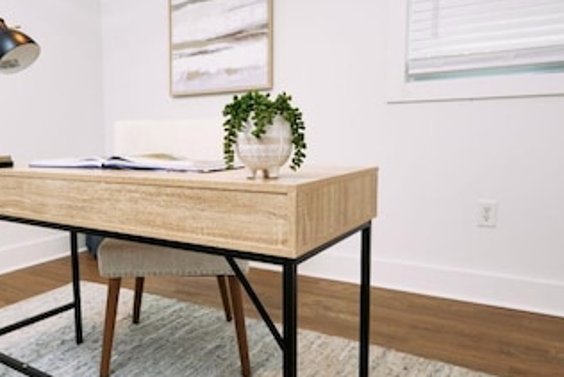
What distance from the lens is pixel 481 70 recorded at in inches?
92.9

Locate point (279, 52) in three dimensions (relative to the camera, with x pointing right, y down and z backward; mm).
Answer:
(-39, -797, -2754)

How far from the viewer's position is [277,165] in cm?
91

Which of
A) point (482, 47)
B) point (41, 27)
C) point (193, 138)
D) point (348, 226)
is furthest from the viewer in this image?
point (41, 27)

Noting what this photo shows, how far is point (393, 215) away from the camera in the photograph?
259 cm

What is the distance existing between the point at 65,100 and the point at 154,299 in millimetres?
1658

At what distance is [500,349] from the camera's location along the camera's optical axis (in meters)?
1.95

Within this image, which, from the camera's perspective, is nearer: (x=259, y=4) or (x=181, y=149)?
(x=181, y=149)

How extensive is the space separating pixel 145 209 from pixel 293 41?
1.99 m

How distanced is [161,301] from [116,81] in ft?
5.97

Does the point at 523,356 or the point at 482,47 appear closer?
the point at 523,356

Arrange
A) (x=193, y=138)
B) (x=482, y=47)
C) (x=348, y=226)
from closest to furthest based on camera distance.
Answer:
1. (x=348, y=226)
2. (x=193, y=138)
3. (x=482, y=47)

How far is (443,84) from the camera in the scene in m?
2.41

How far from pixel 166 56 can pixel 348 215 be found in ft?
8.01

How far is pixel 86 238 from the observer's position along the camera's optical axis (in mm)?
3141

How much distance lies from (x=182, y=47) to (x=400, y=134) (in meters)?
1.50

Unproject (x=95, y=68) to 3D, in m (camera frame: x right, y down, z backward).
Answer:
(-1.41, -0.89, -3.29)

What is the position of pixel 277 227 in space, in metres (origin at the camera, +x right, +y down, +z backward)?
(-0.01, 0.07, -0.82)

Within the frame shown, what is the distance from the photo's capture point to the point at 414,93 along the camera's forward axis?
2466mm

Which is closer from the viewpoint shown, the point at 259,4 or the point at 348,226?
the point at 348,226

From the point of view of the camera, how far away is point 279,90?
2.79 metres

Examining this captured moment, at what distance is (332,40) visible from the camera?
2622 millimetres

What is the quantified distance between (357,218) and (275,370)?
832mm
